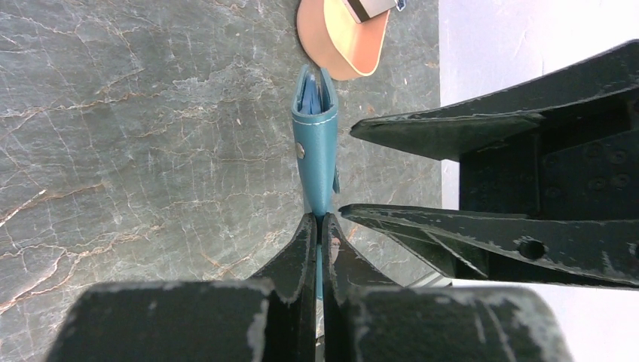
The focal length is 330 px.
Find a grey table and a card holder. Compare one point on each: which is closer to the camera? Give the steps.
Grey table: pixel (135, 151), depth ≈ 21.7 cm
Card holder: pixel (316, 143), depth ≈ 12.4 cm
Compare the depths: 12.4 < 21.7
Answer: card holder
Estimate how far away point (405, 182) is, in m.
0.52
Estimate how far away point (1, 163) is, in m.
0.17
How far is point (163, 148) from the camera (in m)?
0.23
